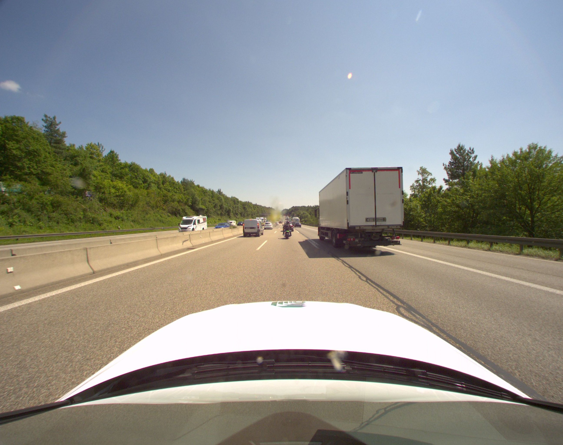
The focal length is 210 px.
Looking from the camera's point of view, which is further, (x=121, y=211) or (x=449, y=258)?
(x=121, y=211)

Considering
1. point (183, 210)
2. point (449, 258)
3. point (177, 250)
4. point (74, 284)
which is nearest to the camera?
point (74, 284)

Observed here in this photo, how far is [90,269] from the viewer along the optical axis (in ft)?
21.1

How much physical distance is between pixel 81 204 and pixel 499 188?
54417mm

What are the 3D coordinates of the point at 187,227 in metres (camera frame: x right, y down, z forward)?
(-14.73, 0.88, 31.85)

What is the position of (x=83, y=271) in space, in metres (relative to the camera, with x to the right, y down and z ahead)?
(-5.96, 1.46, 6.22)

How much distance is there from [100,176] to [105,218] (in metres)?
11.4

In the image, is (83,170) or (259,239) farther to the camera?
(83,170)

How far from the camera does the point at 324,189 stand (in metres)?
14.4

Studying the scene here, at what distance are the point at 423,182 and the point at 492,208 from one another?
70.4 feet

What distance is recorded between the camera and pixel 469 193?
16833mm

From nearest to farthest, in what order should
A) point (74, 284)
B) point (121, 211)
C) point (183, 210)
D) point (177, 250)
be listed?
1. point (74, 284)
2. point (177, 250)
3. point (121, 211)
4. point (183, 210)

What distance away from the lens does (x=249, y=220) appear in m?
21.7

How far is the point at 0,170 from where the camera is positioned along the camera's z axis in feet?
109

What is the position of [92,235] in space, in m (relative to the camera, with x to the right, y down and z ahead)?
(-25.29, 1.87, 27.59)

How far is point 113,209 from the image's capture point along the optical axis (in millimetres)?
44791

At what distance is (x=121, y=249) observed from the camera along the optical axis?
310 inches

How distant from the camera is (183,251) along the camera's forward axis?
467 inches

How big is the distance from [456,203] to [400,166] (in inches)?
586

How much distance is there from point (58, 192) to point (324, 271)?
4327 centimetres

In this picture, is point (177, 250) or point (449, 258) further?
point (177, 250)

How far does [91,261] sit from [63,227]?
107 feet

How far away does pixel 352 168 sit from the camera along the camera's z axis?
905 cm
